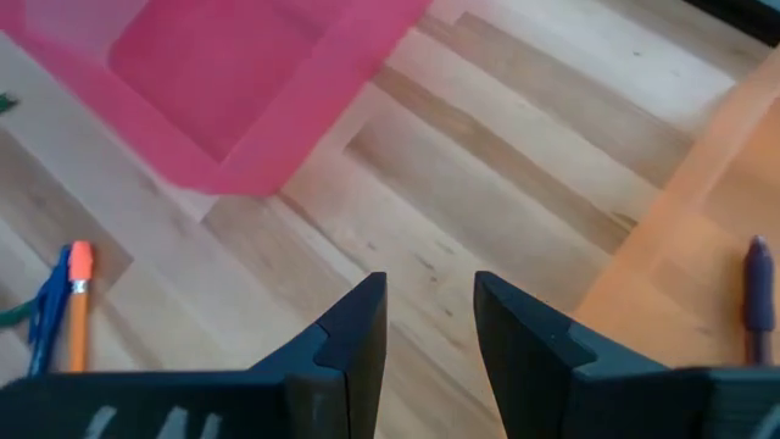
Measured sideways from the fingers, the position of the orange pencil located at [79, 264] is 211 mm to the left.
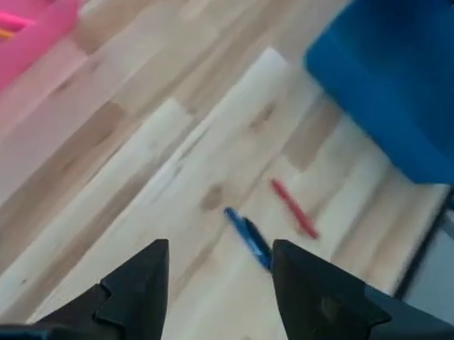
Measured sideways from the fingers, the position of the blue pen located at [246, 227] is 46 mm to the right.
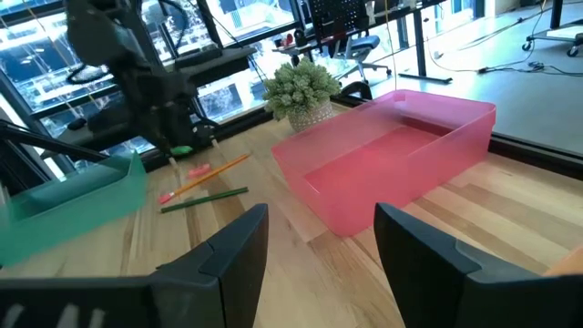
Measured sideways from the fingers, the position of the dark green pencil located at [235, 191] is 114 mm to the left.
